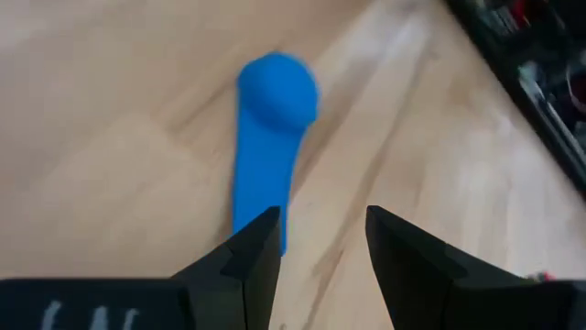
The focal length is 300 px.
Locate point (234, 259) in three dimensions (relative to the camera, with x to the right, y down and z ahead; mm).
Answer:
(-13, 21, 65)

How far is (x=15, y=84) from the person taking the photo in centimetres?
11.7

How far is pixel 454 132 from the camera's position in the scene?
325 mm

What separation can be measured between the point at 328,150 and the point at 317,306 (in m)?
0.098

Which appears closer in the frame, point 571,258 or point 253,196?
point 253,196

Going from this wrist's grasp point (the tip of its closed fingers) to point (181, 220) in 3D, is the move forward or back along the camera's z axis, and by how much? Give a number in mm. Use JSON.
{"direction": "forward", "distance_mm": 27}

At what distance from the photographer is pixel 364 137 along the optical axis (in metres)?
0.232

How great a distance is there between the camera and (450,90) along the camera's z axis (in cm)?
35.4

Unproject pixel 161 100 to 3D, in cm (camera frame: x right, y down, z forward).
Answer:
(-6.7, -3.3, 14.9)

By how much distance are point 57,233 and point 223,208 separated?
0.219 ft

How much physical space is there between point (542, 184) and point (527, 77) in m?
0.171

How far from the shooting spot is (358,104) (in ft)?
0.791

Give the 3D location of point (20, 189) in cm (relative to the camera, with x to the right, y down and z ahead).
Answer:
(-10.2, 0.8, 10.8)

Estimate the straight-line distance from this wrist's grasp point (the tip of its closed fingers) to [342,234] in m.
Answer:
0.085

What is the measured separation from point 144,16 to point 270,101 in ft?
0.266

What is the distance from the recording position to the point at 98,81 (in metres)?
0.135

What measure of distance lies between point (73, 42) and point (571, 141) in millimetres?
689

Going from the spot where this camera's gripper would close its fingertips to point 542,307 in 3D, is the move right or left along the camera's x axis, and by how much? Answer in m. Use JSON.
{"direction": "right", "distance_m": 0.022}

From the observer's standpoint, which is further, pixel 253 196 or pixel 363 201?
pixel 363 201

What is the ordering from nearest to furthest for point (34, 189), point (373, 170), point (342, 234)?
point (34, 189) → point (342, 234) → point (373, 170)

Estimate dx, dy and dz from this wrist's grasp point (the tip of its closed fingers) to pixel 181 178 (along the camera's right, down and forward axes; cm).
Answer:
(-6.5, -1.3, 3.3)

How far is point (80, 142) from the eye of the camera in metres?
0.123

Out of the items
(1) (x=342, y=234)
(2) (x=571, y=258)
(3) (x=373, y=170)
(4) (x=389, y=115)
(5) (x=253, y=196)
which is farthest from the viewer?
(2) (x=571, y=258)

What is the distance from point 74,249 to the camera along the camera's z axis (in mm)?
111

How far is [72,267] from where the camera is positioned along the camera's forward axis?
110mm
